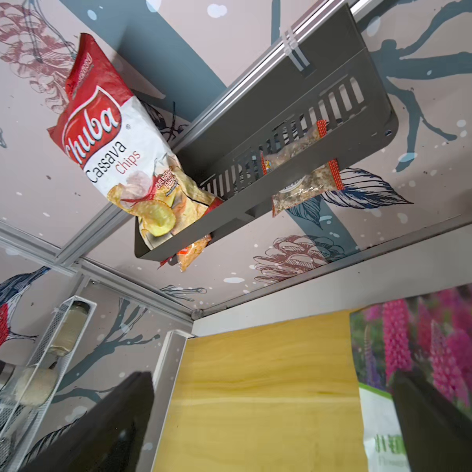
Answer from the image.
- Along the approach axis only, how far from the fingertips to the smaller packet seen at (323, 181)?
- About 211 mm.
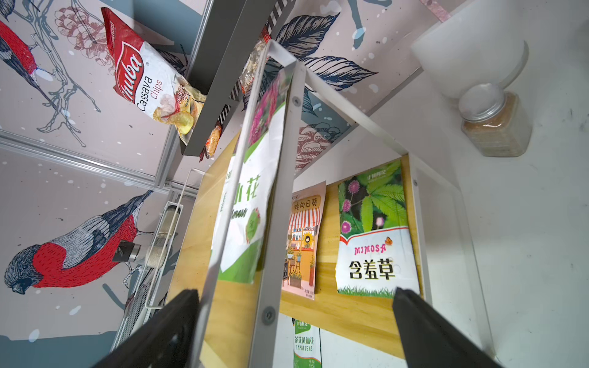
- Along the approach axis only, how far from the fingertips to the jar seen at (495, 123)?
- About 191 mm.
